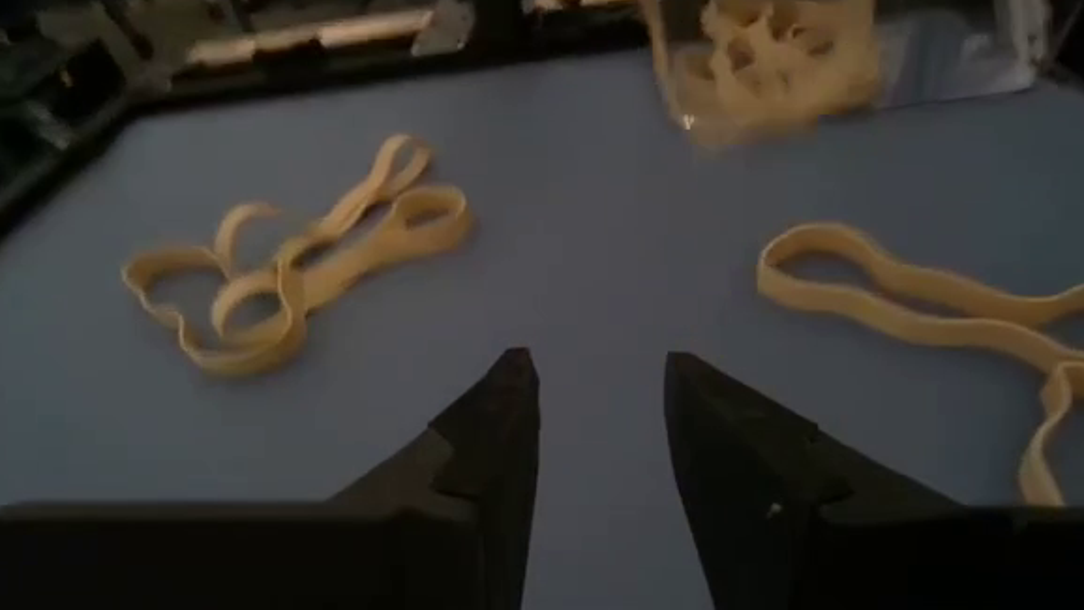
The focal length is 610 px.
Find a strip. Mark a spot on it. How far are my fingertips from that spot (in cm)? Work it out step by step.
Where the fingertips would meet: at (608, 384), depth ~ 11.0 cm
Strip: at (424, 226), depth ~ 34.2 cm
Forward = object depth - fingertip depth = 34.2 - 11.0 = 23.2 cm
Right of the fingertips ~ -8.2 cm
Down from the fingertips ~ -4.8 cm
Total distance = sqrt(forward**2 + right**2 + down**2) = sqrt(23.2**2 + (-8.2)**2 + (-4.8)**2) = 25.1 cm
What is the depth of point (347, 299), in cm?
33.0
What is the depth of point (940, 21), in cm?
45.2
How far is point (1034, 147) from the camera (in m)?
0.329
